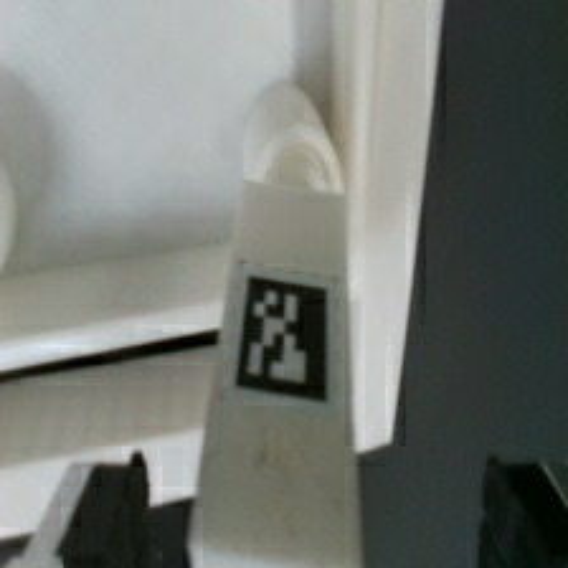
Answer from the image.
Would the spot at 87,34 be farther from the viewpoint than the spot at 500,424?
No.
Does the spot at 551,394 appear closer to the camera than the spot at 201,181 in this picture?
No.
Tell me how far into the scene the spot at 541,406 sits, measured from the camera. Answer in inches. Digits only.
9.4
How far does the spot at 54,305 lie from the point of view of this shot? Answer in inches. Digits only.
5.6
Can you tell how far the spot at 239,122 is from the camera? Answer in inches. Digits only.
5.9
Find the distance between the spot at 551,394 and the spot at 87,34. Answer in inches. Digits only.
10.2
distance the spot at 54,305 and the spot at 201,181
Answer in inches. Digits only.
2.3
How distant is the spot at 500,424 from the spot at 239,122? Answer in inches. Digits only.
7.3
